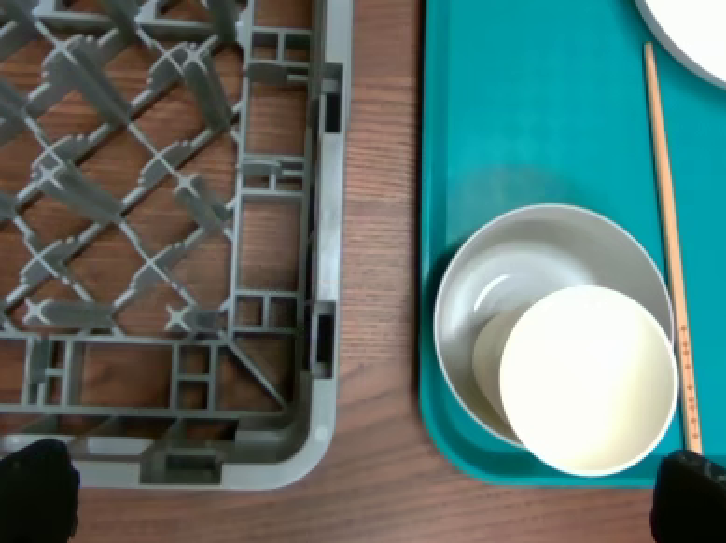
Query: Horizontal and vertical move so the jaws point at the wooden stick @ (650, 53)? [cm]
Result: Right 16.9 cm, up 2.4 cm.
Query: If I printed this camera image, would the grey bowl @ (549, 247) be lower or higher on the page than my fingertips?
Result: Higher.
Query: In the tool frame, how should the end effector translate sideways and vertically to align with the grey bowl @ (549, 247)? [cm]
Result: Right 9.7 cm, down 6.5 cm.
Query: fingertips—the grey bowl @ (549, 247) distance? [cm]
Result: 25.2 cm.
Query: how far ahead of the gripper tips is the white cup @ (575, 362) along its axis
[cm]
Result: 13.4 cm.
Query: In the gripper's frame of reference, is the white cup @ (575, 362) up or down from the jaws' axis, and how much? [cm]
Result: Down 7.5 cm.
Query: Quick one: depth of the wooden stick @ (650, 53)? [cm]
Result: 35.9 cm.
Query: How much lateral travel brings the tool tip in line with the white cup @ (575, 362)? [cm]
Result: Right 8.6 cm.
